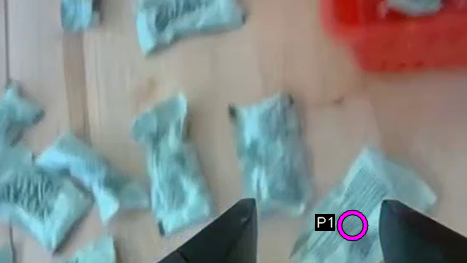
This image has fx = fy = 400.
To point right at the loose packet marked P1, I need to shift 17 mm right and 28 mm down.
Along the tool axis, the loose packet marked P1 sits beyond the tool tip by 43 mm.
